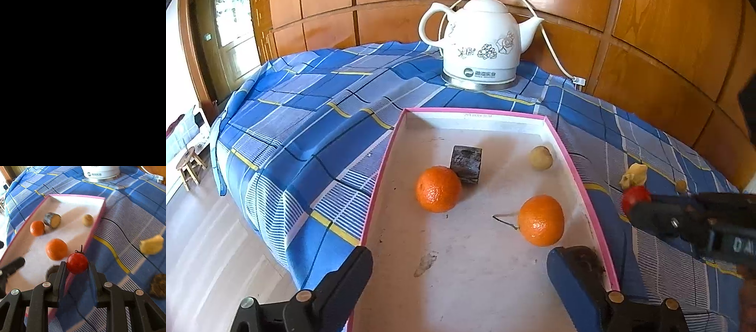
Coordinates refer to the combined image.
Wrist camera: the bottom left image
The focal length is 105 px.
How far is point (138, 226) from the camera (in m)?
0.208
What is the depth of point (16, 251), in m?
0.252
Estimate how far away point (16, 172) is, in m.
3.011
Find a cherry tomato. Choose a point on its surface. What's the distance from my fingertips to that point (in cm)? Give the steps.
Where the fingertips would meet: pixel (77, 265), depth ≈ 12.9 cm
Cherry tomato: pixel (77, 263), depth ≈ 11.3 cm
Forward = object depth - fingertip depth = 11.3 - 12.9 = -1.6 cm
Right of the fingertips ≈ -0.1 cm
Down from the fingertips ≈ -0.7 cm
Distance = √(forward² + right² + down²) = √((-1.6)² + (-0.1)² + (-0.7)²) = 1.7 cm
